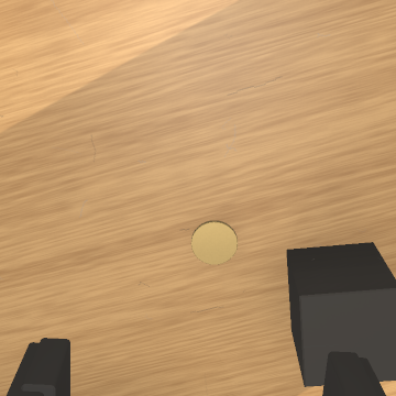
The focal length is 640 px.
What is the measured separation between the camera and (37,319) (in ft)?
0.901

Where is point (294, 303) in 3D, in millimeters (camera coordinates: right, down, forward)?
(37, 40, 247)

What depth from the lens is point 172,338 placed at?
0.907 feet

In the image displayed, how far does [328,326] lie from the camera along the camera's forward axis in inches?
8.94

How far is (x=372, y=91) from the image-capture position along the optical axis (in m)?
0.240

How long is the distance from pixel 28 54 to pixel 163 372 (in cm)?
14.5

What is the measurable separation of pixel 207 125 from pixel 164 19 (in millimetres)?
42

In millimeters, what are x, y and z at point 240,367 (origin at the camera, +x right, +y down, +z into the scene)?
(18, 73, 281)

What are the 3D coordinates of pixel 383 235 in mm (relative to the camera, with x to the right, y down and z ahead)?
(74, 15, 259)

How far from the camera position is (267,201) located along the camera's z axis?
25.5cm

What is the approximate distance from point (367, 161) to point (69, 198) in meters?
0.118

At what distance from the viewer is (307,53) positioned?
0.236 meters

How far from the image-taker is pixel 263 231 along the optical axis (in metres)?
0.259

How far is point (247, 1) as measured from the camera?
23.0cm

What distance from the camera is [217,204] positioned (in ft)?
0.839
